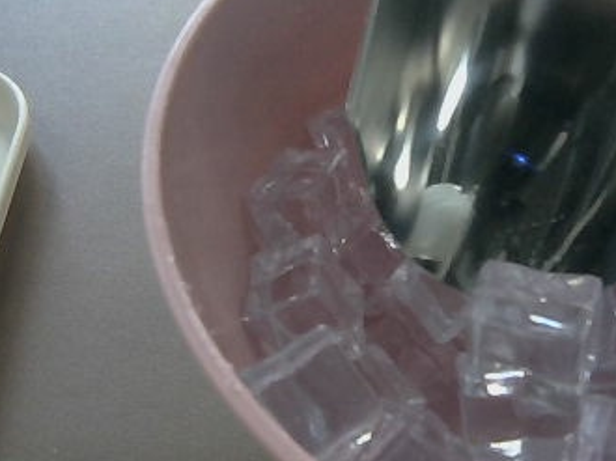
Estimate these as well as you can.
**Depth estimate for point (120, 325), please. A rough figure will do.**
26 cm

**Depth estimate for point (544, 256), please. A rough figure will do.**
20 cm

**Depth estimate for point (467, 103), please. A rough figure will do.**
20 cm

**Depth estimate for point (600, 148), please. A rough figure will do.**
20 cm

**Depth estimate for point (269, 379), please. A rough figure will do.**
16 cm

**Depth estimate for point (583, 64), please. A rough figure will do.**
20 cm

